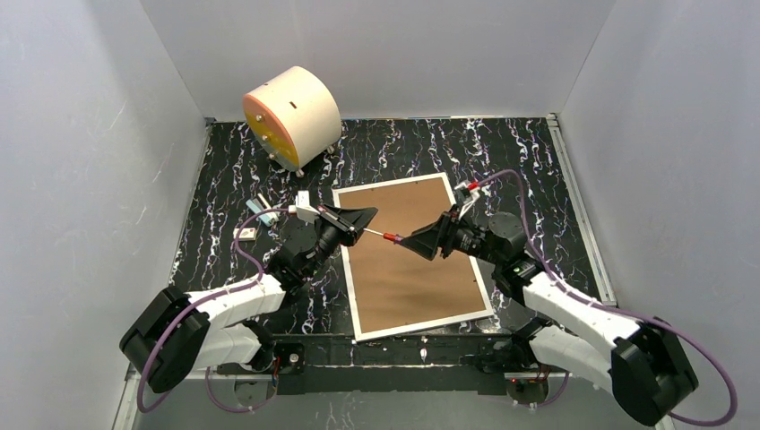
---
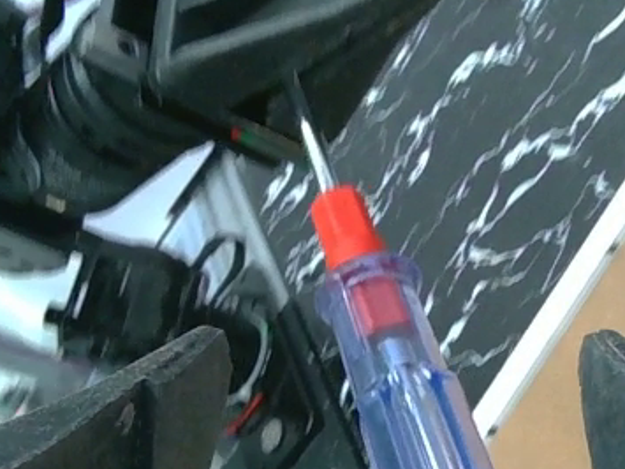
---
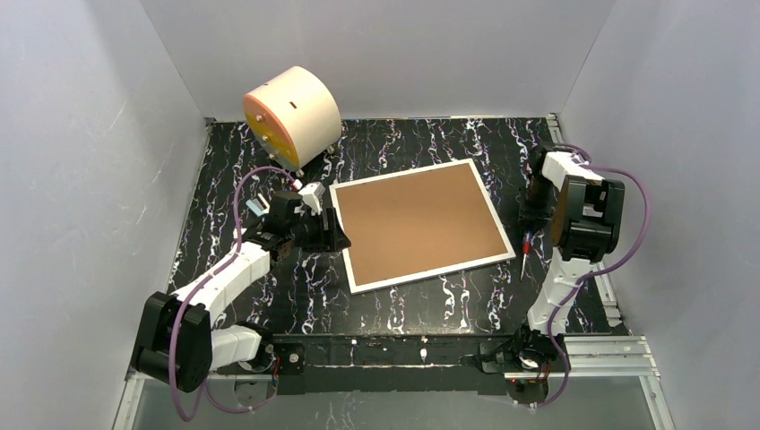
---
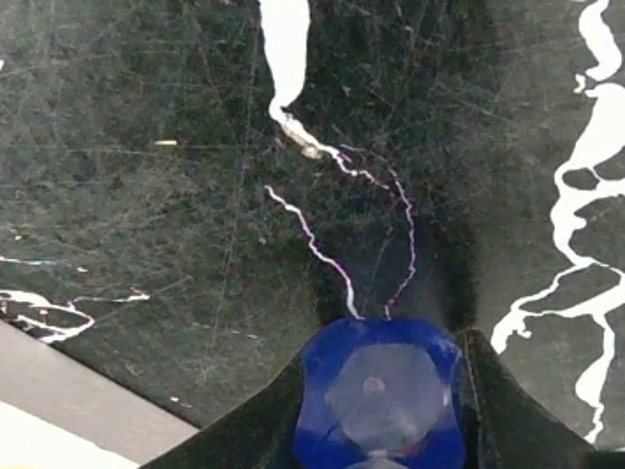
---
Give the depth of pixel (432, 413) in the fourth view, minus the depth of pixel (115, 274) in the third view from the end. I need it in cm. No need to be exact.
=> -38
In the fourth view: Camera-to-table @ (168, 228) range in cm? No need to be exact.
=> 13
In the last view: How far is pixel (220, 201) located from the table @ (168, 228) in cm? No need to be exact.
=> 1
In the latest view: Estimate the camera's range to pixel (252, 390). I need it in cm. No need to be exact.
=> 17
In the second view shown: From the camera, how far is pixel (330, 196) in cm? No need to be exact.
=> 18
